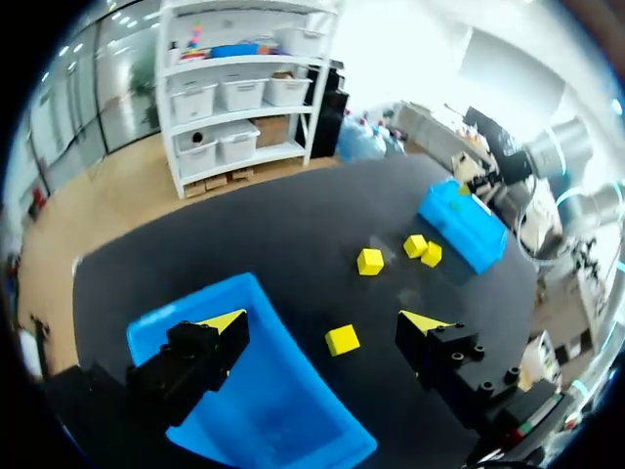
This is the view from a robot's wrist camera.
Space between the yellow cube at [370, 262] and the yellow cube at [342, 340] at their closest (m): 0.094m
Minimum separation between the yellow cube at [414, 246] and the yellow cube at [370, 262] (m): 0.074m
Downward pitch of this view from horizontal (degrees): 49 degrees
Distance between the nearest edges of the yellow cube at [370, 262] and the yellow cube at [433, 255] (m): 0.097m
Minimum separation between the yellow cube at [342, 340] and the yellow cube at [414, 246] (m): 0.187m
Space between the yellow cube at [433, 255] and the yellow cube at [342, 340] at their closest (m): 0.200m
